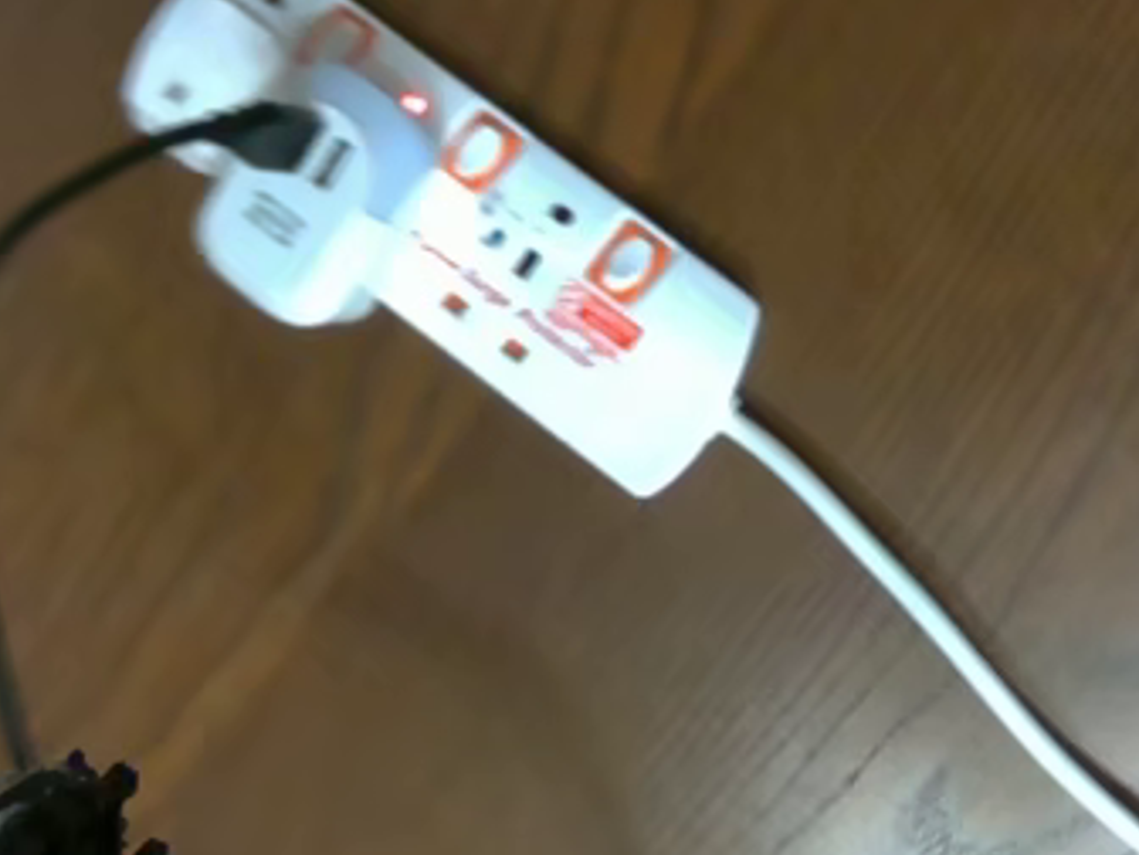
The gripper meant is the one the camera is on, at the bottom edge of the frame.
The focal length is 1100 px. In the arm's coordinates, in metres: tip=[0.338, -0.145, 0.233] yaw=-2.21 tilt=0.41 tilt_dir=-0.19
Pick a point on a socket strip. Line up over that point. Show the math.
Socket strip: pixel (537, 276)
Spot straight below the gripper: (782, 493)
Gap right in the image ~ -0.070 m
Gap up in the image ~ 0.064 m
Image right, in the arm's axes = (cos(yaw), sin(yaw)) = (cos(-2.21), sin(-2.21)) = (-0.597, -0.803)
Image up, in the arm's axes = (-sin(yaw), cos(yaw)) = (0.803, -0.597)
Move = gap right * image right + gap up * image up = -0.070 * (-0.597, -0.803) + 0.064 * (0.803, -0.597) = (0.093, 0.018) m
New position = tip + move = (0.338, -0.145) + (0.093, 0.018) = (0.431, -0.127) m
Distance to move = sqrt(0.093**2 + 0.018**2) = 0.095 m
Lined up before the move (within 0.02 m)? 0.095 >= 0.02, so no
